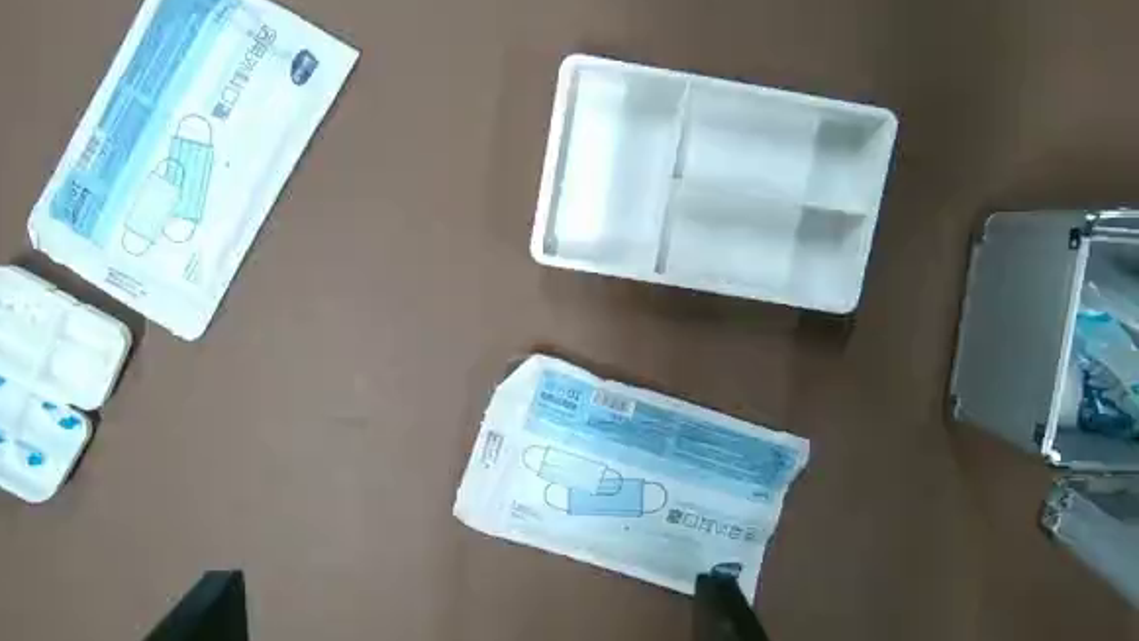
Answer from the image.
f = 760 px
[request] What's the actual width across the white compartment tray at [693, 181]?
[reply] Around 0.144 m.
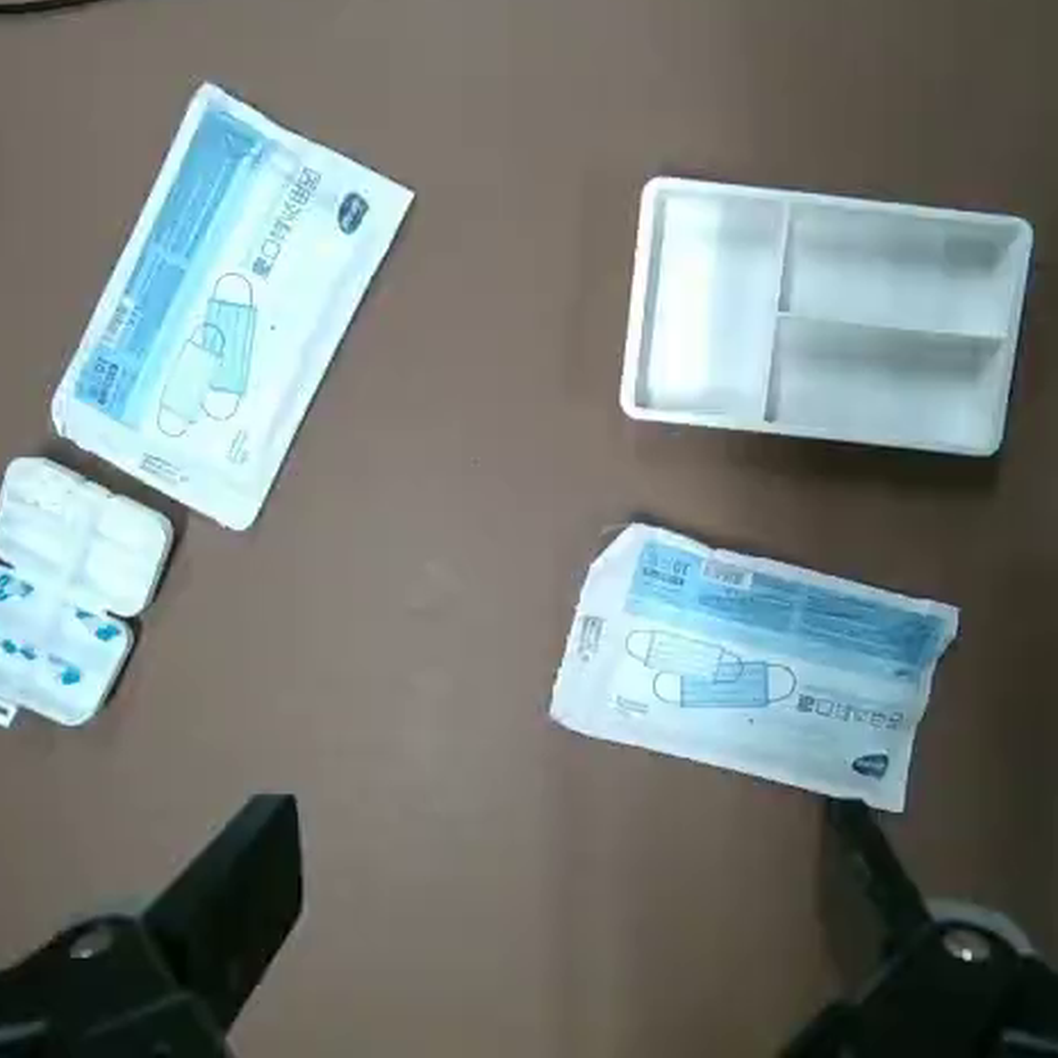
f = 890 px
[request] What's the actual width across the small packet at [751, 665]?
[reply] Around 0.139 m.
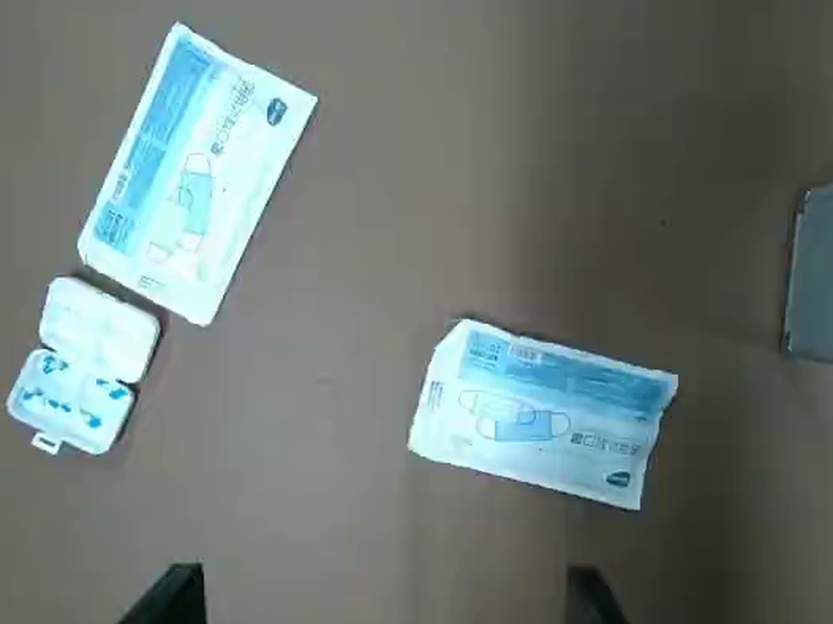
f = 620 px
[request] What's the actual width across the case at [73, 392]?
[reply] Around 0.109 m.
